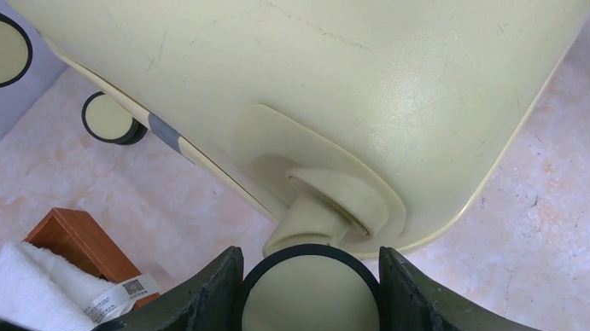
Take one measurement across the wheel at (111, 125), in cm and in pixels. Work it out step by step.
Actual span ≈ 7.3 cm
Edge pixels: (84, 102), (132, 143)
Span in the image = √((132 - 84)² + (143 - 102)²) = 63 px
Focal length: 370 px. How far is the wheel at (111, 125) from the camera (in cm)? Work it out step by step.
Distance = focal length × actual span / span in the image = 370 × 7.3 / 63 = 42.9 cm
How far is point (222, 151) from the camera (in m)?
0.187
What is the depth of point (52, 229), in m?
0.394
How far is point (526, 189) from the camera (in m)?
0.368
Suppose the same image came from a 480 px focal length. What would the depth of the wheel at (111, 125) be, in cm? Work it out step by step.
Distance = focal length × actual span / span in the image = 480 × 7.3 / 63 = 55.6 cm
